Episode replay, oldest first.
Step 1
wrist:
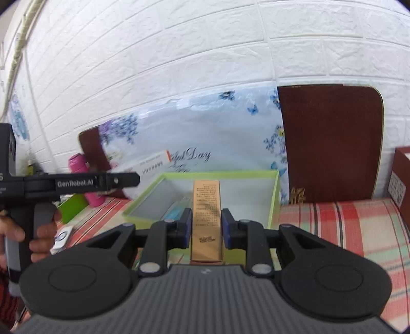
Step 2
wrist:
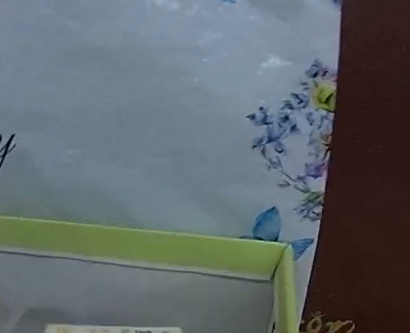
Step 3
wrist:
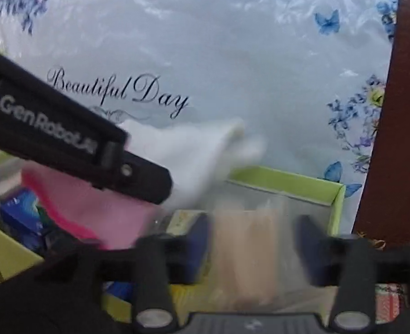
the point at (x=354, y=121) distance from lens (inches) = 9.2
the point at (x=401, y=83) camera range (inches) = 8.2
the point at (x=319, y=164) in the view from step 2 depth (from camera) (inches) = 8.9
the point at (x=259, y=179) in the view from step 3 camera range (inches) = 10.3
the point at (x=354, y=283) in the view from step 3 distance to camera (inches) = 2.7
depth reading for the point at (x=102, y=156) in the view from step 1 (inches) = 21.2
